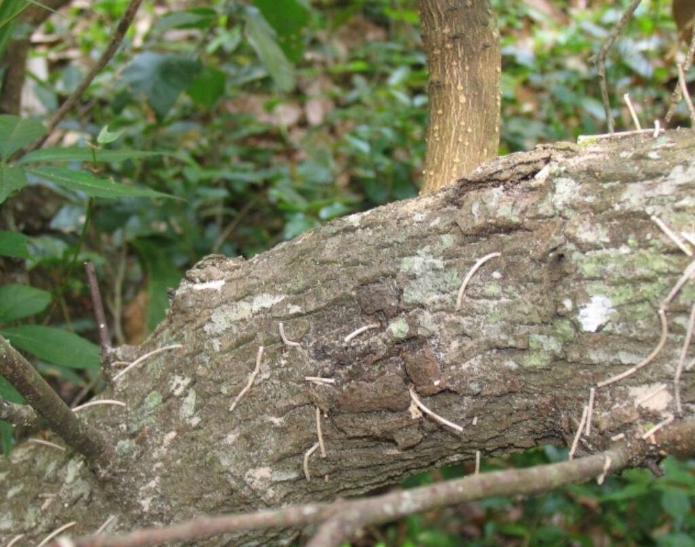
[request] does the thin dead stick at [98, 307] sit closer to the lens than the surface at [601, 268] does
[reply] No
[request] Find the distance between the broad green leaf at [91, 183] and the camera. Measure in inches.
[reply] 16.2 inches
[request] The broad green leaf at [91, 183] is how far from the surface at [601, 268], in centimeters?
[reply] 18.9 centimeters
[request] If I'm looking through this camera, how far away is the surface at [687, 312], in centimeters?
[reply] 34.7 centimeters
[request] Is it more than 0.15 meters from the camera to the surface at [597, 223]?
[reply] Yes
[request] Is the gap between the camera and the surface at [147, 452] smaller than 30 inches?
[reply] Yes
